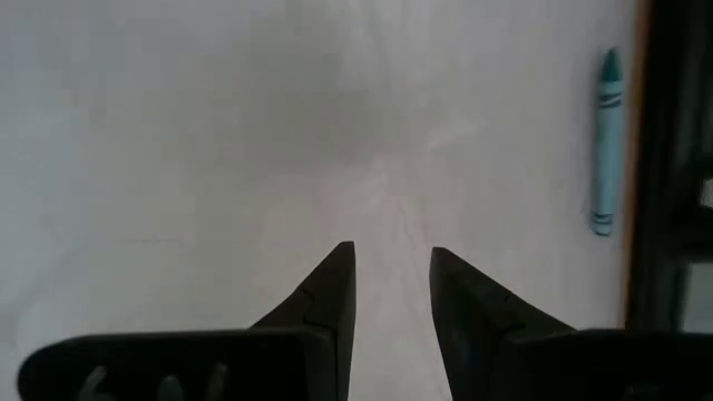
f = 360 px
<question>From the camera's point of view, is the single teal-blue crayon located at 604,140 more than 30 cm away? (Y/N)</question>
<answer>N</answer>
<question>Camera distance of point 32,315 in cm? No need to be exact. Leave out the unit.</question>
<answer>15</answer>
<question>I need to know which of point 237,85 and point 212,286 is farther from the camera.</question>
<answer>point 212,286</answer>
